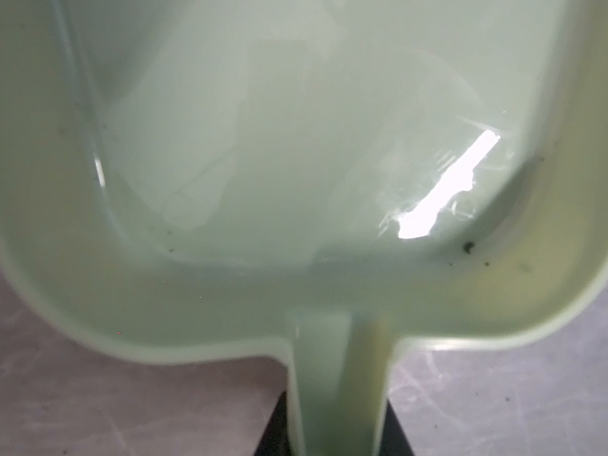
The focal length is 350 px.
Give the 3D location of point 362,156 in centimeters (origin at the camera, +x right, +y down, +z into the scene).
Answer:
(1.4, -1.6, 8.2)

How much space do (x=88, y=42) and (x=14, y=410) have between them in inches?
3.81

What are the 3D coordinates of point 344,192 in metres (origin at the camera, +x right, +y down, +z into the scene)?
(0.010, -0.008, 0.085)

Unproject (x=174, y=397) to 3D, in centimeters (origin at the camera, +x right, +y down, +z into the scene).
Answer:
(-3.7, 4.5, 10.7)

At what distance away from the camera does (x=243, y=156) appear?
0.082 m

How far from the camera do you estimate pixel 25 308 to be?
3.86 inches

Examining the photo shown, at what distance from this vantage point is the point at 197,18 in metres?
0.075

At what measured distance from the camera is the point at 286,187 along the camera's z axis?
3.32 inches

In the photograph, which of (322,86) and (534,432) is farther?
(534,432)

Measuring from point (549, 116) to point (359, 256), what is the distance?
5.7cm

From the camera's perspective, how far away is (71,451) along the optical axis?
0.112m

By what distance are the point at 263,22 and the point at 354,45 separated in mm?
20

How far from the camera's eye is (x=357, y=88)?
7.8 centimetres

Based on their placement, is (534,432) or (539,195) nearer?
(539,195)

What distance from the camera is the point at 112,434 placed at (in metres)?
0.111

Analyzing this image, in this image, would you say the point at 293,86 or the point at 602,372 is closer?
the point at 293,86

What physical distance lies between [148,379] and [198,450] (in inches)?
1.09

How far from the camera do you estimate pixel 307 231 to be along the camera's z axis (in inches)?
3.45

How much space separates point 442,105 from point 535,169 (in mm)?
29

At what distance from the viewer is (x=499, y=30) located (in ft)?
0.242

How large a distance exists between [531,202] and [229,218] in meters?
0.076
